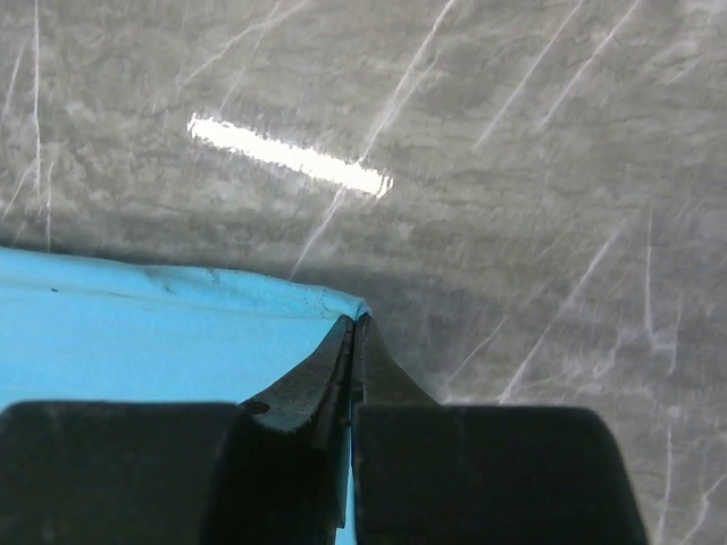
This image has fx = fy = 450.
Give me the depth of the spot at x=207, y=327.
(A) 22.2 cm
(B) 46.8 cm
(A)
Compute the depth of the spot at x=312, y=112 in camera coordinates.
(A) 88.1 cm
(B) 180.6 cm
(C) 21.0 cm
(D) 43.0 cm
(C)
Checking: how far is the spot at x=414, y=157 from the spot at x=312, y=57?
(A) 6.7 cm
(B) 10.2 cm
(A)
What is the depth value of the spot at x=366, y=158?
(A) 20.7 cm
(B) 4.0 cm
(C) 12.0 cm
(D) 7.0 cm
(A)
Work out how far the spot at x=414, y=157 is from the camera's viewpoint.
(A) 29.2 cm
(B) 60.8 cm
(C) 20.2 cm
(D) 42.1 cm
(C)
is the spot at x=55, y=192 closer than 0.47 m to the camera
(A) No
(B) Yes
(B)
